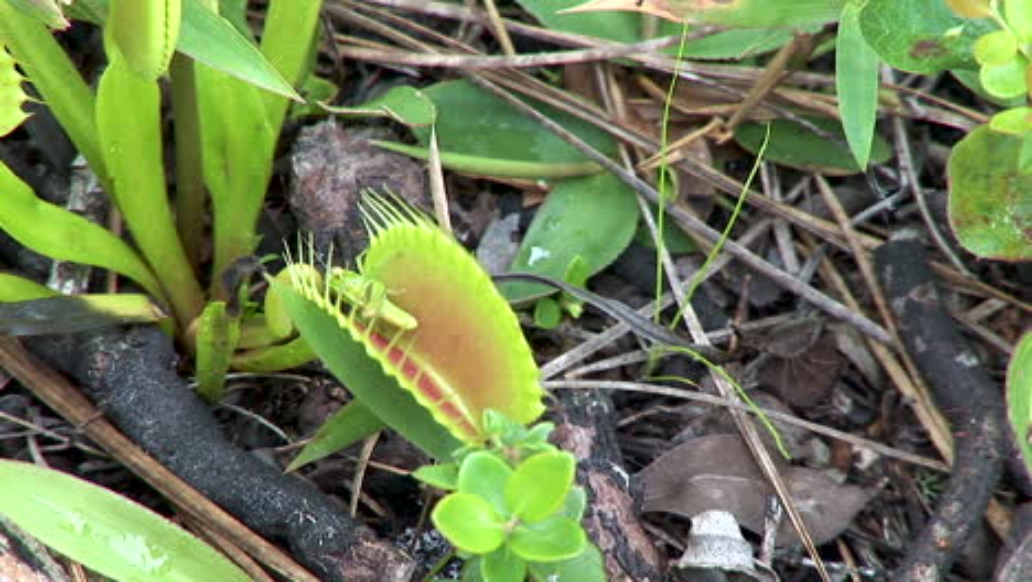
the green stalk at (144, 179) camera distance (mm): 187
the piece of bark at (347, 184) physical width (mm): 14
